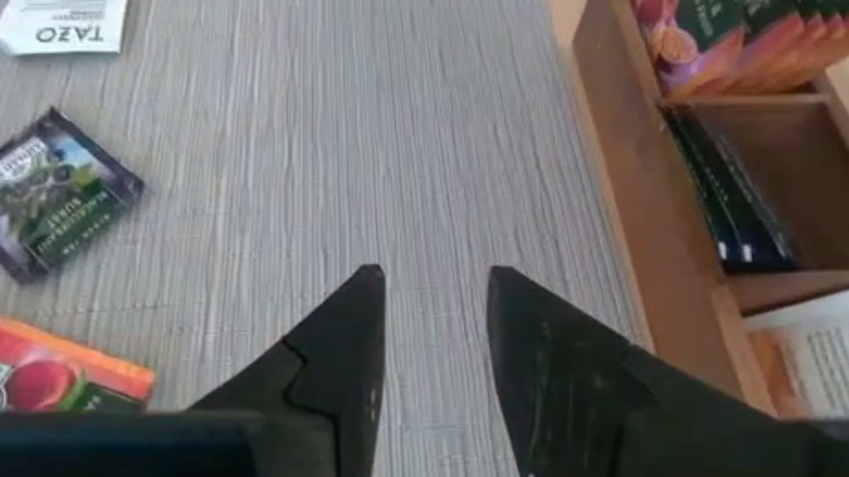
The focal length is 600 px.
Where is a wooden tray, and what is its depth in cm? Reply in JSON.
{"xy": [791, 131], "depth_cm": 24.5}
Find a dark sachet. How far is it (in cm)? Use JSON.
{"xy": [48, 189], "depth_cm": 26.4}
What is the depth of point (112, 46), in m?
0.31
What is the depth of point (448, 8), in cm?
33.1
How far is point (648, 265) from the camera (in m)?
0.24
